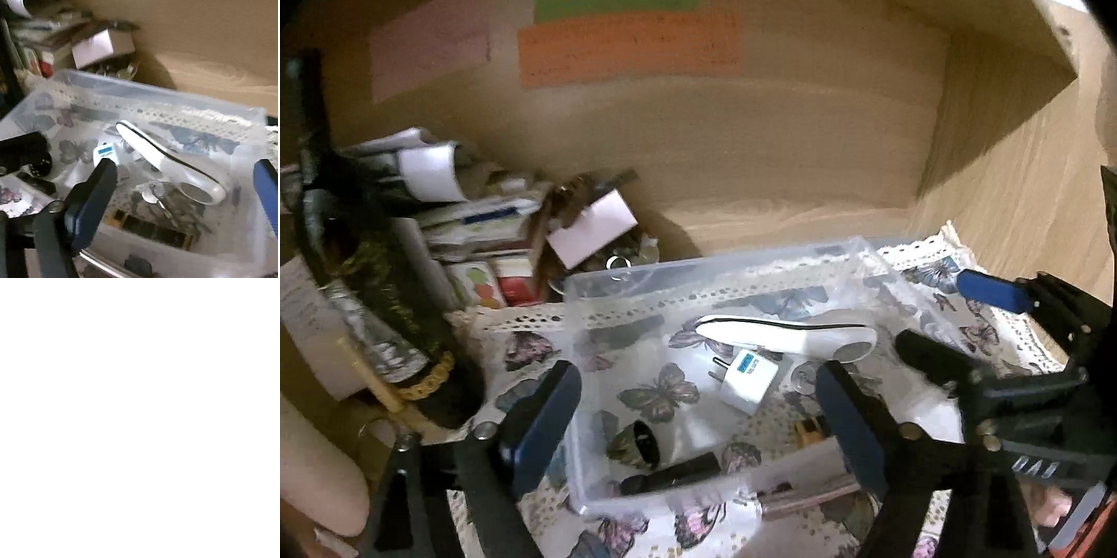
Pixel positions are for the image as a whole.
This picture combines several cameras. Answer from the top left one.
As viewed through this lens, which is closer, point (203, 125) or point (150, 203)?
point (150, 203)

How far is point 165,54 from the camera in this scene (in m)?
0.327

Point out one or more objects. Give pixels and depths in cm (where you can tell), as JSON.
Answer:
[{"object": "clear plastic bin", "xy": [154, 90]}, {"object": "metal rod", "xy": [115, 266], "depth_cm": 17.5}, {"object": "white plug adapter", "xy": [105, 152], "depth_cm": 21.6}]

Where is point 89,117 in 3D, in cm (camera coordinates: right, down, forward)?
(-7.2, -2.9, 31.2)

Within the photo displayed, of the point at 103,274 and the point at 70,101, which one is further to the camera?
the point at 70,101

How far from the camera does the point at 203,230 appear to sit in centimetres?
19.1

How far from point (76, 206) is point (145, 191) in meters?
0.152

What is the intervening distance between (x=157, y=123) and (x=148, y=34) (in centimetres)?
14.3

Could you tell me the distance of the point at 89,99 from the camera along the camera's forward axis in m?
0.305

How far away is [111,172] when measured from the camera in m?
0.113

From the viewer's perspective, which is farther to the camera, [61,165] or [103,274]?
[61,165]

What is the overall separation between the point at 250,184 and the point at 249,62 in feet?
0.584

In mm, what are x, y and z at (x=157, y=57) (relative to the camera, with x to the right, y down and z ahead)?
(28, -130, 337)

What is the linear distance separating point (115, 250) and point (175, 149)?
13.9 centimetres

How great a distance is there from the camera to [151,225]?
192 mm

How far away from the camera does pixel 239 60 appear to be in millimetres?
281

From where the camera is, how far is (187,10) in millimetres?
263

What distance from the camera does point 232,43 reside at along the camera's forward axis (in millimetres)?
268
